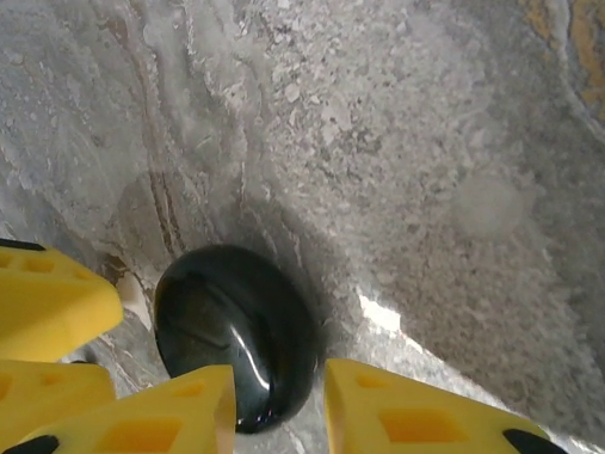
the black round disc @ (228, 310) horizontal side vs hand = left
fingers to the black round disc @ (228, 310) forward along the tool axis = 16 millimetres
